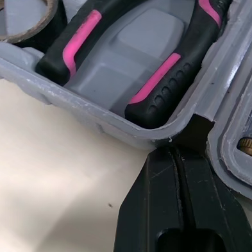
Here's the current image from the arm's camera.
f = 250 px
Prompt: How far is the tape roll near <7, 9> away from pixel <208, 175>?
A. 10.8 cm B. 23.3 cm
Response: A

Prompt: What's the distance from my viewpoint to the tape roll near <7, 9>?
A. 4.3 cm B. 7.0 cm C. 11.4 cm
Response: C

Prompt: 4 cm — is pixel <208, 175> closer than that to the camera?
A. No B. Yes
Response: A

